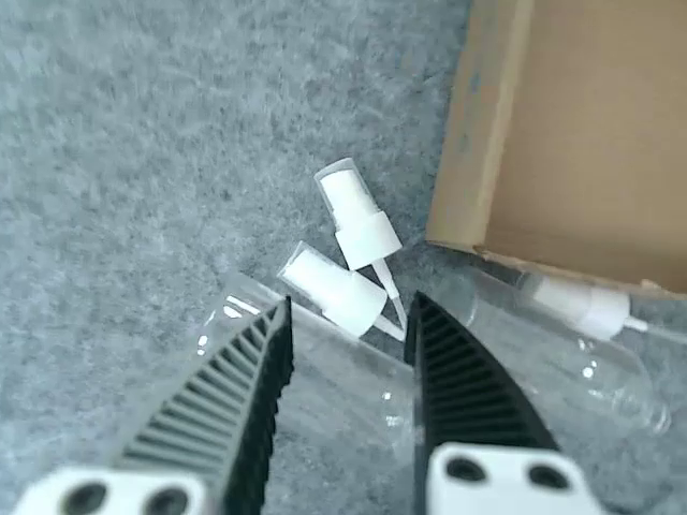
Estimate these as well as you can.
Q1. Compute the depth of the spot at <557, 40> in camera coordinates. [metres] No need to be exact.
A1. 0.20 m from the camera.

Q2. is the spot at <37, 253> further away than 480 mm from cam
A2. no

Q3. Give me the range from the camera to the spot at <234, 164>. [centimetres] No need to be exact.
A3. 20 cm, roughly.

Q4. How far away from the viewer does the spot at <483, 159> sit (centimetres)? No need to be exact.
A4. Somewhere near 15 cm.

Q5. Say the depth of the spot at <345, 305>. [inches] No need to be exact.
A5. Its depth is about 7 in.

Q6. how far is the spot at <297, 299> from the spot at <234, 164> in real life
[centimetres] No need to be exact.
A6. Close to 6 cm.

